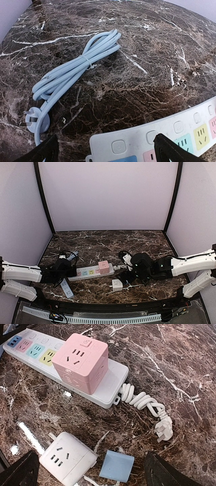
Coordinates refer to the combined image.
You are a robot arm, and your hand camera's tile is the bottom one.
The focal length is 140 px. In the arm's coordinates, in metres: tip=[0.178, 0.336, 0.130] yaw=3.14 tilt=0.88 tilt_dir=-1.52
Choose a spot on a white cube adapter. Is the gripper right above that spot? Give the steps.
White cube adapter: at (67, 457)
Where the gripper would land: (96, 456)
Offset right in the picture ≈ -0.035 m
Offset up in the picture ≈ -0.002 m
Picture right, in the arm's axes = (cos(yaw), sin(yaw)) = (cos(3.14), sin(3.14)) = (-1.000, 0.002)
Picture up, in the arm's axes = (-sin(yaw), cos(yaw)) = (-0.002, -1.000)
Move = offset right · picture right + offset up · picture up = -0.035 · (-1.000, 0.002) + (-0.002) · (-0.002, -1.000) = (0.035, 0.002) m
New position = tip + move = (0.178, 0.336) + (0.035, 0.002) = (0.213, 0.338) m
Length of the move = √(0.035² + 0.002²) = 0.035 m
Lined up (within 0.02 m)? 0.035 ≥ 0.02, so no
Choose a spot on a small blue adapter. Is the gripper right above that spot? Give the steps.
Small blue adapter: at (116, 466)
Where the gripper would land: (96, 456)
Offset right in the picture ≈ 0.027 m
Offset up in the picture ≈ -0.017 m
Picture right, in the arm's axes = (cos(yaw), sin(yaw)) = (cos(3.14), sin(3.14)) = (-1.000, 0.002)
Picture up, in the arm's axes = (-sin(yaw), cos(yaw)) = (-0.002, -1.000)
Move = offset right · picture right + offset up · picture up = 0.027 · (-1.000, 0.002) + (-0.017) · (-0.002, -1.000) = (-0.027, 0.017) m
New position = tip + move = (0.178, 0.336) + (-0.027, 0.017) = (0.151, 0.353) m
Length of the move = √((-0.027)² + 0.017²) = 0.032 m
Lined up (within 0.02 m)? 0.032 ≥ 0.02, so no
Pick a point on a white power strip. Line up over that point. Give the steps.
White power strip: at (112, 380)
Where the gripper would land: (96, 456)
Offset right in the picture ≈ 0.027 m
Offset up in the picture ≈ 0.114 m
Picture right, in the arm's axes = (cos(yaw), sin(yaw)) = (cos(3.14), sin(3.14)) = (-1.000, 0.002)
Picture up, in the arm's axes = (-sin(yaw), cos(yaw)) = (-0.002, -1.000)
Move = offset right · picture right + offset up · picture up = 0.027 · (-1.000, 0.002) + 0.114 · (-0.002, -1.000) = (-0.027, -0.114) m
New position = tip + move = (0.178, 0.336) + (-0.027, -0.114) = (0.151, 0.222) m
Length of the move = √((-0.027)² + (-0.114)²) = 0.117 m
Lined up before the move (within 0.02 m)? 0.117 ≥ 0.02, so no
